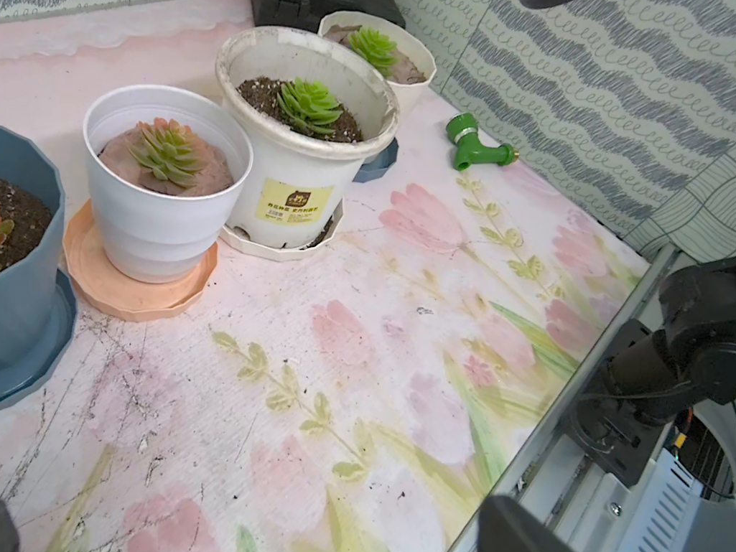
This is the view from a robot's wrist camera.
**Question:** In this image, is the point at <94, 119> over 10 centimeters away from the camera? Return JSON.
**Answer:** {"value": true}

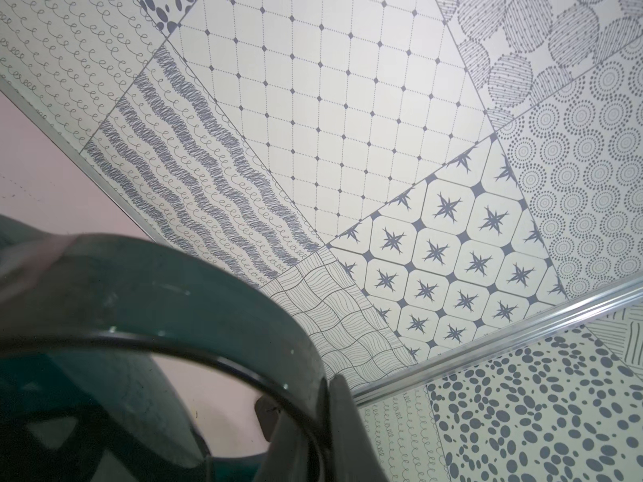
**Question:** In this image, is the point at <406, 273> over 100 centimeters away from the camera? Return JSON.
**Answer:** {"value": false}

